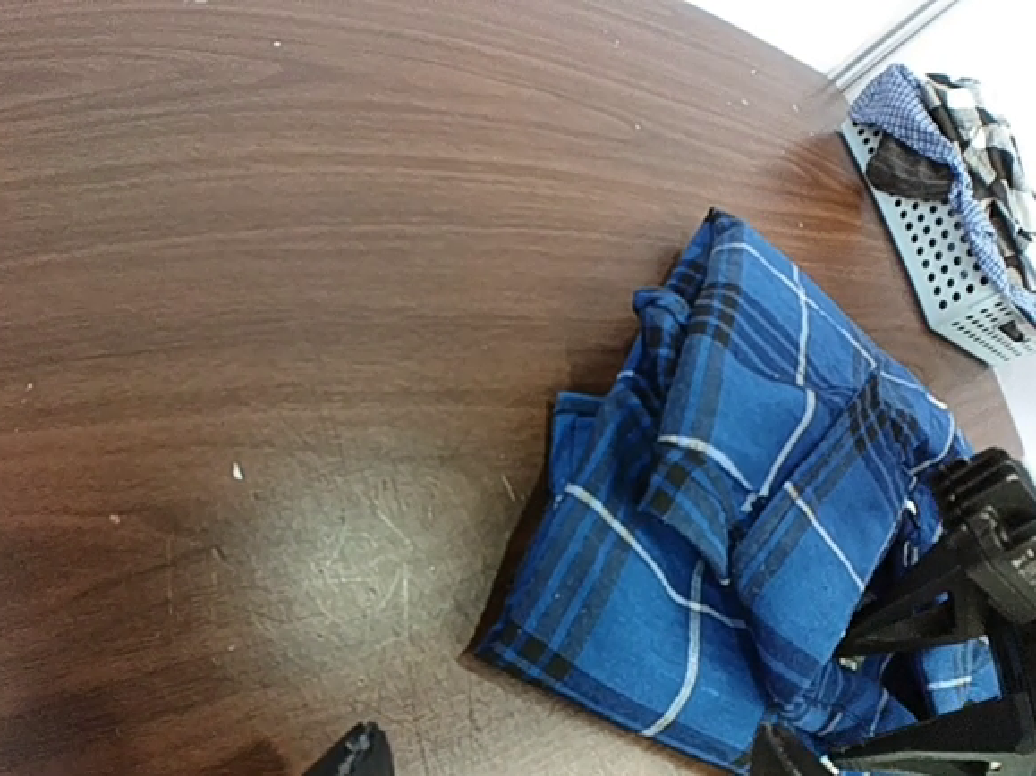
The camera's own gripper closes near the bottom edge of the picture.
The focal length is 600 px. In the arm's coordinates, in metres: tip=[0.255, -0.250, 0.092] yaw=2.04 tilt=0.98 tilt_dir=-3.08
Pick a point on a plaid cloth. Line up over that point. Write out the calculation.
Plaid cloth: at (757, 455)
Going straight down, the gripper lands at: (422, 734)
Offset right in the picture ≈ 0.088 m
Offset up in the picture ≈ 0.089 m
Picture right, in the arm's axes = (cos(yaw), sin(yaw)) = (cos(2.04), sin(2.04)) = (-0.452, 0.892)
Picture up, in the arm's axes = (-sin(yaw), cos(yaw)) = (-0.892, -0.452)
Move = offset right * picture right + offset up * picture up = 0.088 * (-0.452, 0.892) + 0.089 * (-0.892, -0.452) = (-0.119, 0.038) m
Goal = tip + move = (0.255, -0.250) + (-0.119, 0.038) = (0.136, -0.212) m
Distance to move = sqrt((-0.119)^2 + 0.038^2) = 0.125 m
Lined up already (within 0.02 m)? 0.125 >= 0.02, so no
